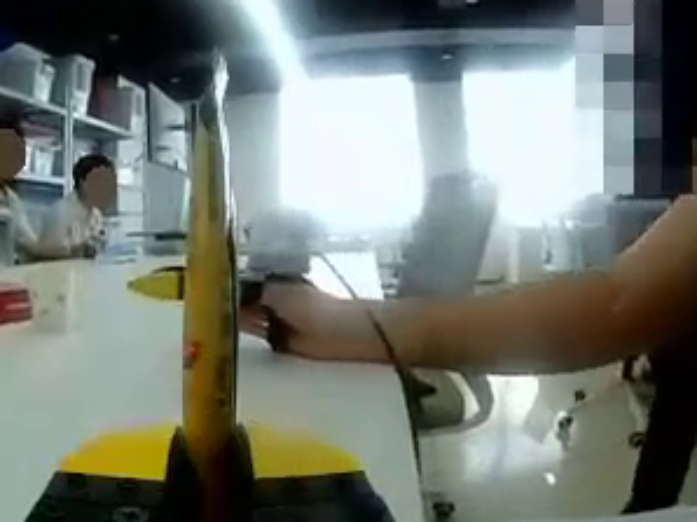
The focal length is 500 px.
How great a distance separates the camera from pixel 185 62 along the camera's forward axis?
14.873 feet

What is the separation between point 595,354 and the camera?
1.375 feet

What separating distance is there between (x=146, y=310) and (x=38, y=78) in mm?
3146

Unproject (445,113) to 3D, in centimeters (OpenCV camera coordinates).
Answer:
(99.1, -138.9, 464.1)

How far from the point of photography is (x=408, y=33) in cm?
428.5

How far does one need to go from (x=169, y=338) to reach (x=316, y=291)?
228 mm

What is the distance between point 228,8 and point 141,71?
1.36m

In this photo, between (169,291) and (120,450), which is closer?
(120,450)

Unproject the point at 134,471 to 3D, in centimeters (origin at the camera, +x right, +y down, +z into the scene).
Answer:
(-4.0, 4.3, 8.6)

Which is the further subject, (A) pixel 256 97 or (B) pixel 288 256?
(A) pixel 256 97

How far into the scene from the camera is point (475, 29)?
13.625 feet

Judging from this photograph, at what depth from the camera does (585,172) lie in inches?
173.63

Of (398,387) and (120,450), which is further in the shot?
(398,387)

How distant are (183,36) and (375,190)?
232.5 centimetres

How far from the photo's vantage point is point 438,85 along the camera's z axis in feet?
15.26

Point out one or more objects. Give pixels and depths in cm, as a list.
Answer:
- yellow coffee pouch [206,333]: 9.9 cm

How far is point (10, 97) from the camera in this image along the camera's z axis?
8.632 ft

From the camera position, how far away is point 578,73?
4485mm
